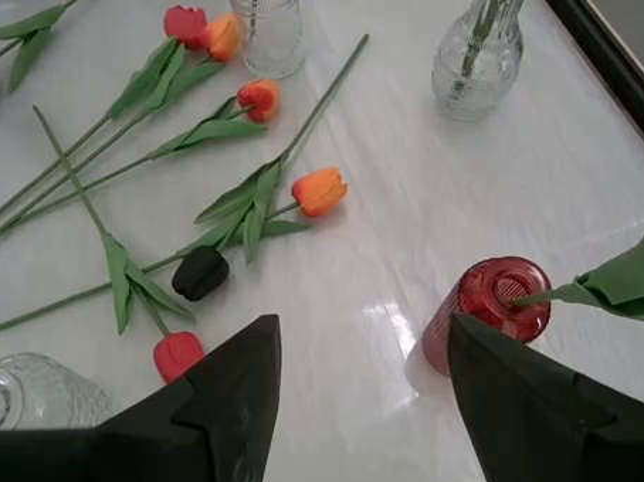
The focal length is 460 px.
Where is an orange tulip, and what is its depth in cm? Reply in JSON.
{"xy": [318, 190], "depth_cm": 37.4}
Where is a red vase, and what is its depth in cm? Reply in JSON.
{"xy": [504, 278], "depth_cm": 24.2}
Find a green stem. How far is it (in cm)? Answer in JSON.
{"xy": [84, 199], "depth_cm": 40.9}
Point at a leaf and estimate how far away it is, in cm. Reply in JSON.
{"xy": [37, 40], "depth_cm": 49.2}
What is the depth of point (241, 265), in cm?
38.1
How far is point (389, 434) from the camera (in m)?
0.324
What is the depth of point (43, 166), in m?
0.430
